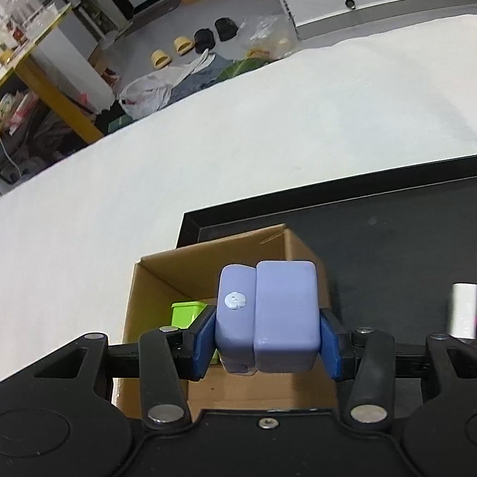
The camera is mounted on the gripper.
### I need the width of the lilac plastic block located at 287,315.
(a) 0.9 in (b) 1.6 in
(a)

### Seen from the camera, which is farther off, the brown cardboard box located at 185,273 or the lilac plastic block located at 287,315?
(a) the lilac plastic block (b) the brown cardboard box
(b)

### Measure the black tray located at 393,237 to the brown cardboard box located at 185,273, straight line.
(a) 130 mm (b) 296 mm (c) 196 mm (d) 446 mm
(c)

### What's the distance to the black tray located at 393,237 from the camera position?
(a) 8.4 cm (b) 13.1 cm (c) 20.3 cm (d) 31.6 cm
(d)

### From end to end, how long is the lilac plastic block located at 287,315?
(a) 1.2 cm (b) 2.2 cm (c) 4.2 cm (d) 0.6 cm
(c)

